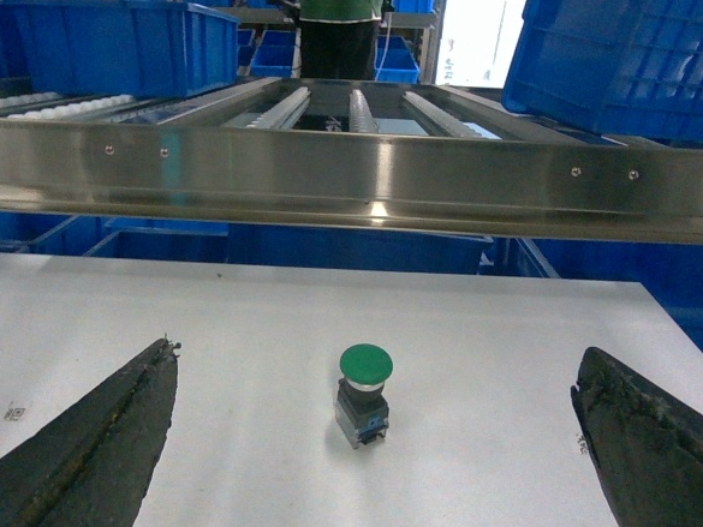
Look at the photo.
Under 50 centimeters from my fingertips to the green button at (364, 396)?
yep
